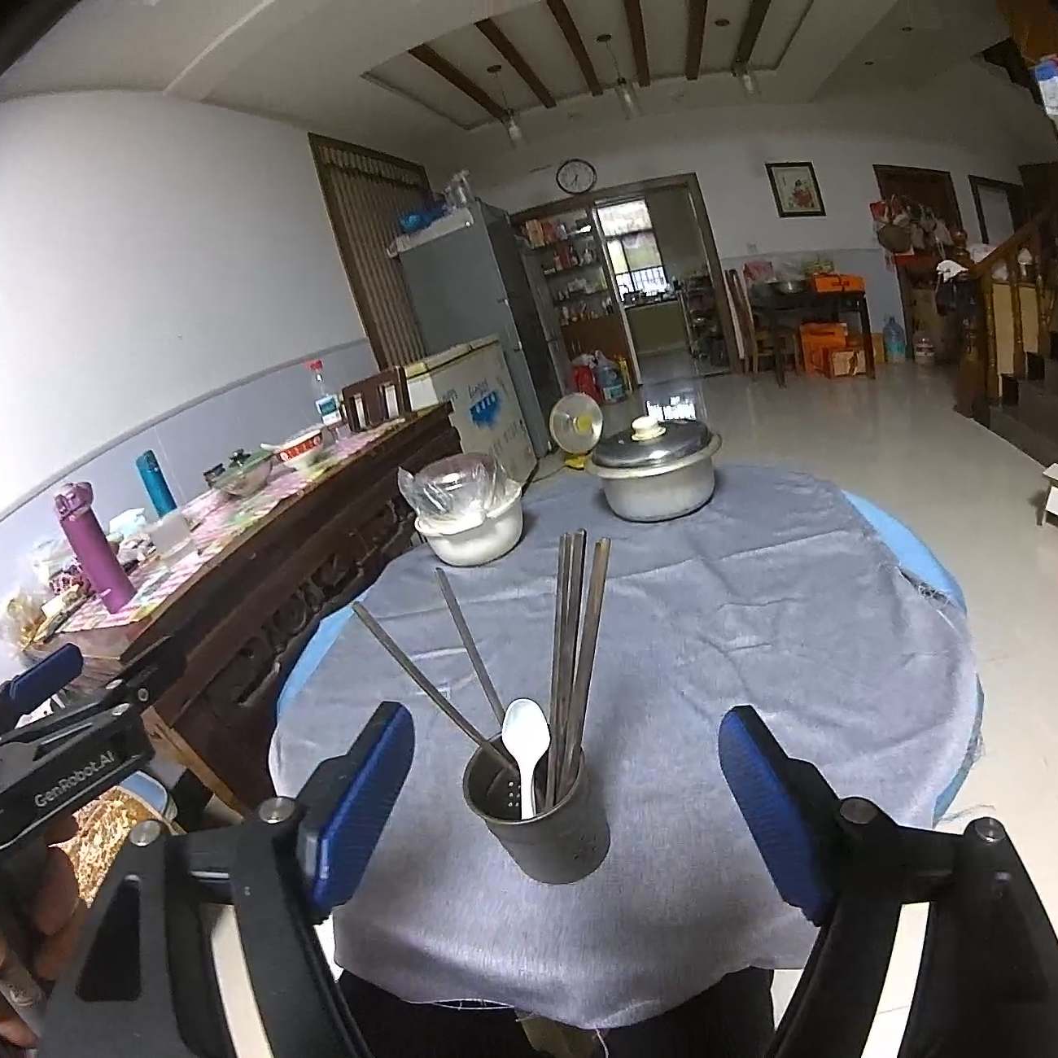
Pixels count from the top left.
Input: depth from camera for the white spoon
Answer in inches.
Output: The image puts the white spoon at a depth of 12in.
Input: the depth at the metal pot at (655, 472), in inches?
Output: In this image, the depth of the metal pot at (655, 472) is roughly 27in.
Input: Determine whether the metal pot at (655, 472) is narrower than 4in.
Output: no
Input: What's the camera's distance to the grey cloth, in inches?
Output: The estimated depth of the grey cloth from the camera is 21in.
